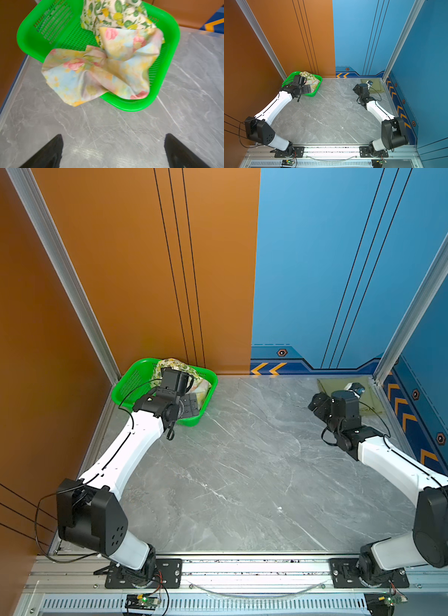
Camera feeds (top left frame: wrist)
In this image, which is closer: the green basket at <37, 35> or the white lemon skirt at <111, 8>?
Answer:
The white lemon skirt.
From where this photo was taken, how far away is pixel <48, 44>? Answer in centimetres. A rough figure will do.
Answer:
34 centimetres.
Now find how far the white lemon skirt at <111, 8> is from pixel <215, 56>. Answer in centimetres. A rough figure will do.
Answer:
38 centimetres.
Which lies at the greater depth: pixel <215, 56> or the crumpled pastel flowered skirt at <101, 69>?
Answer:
Pixel <215, 56>.
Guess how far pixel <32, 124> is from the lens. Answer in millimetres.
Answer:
306 millimetres.
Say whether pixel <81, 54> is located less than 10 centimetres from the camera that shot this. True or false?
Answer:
False.
